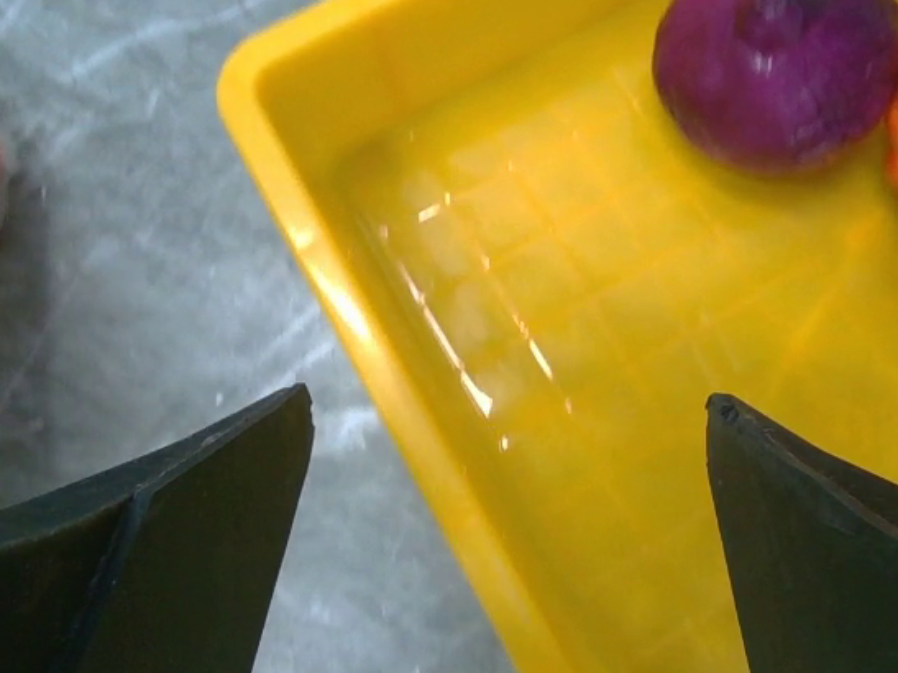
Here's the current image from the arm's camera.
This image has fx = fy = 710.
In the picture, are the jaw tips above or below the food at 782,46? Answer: below
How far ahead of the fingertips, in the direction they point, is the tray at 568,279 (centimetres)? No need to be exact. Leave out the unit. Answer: 9
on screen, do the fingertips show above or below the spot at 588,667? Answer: above
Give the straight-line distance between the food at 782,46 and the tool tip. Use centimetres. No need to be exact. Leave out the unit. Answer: 14
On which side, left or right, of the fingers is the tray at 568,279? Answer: right
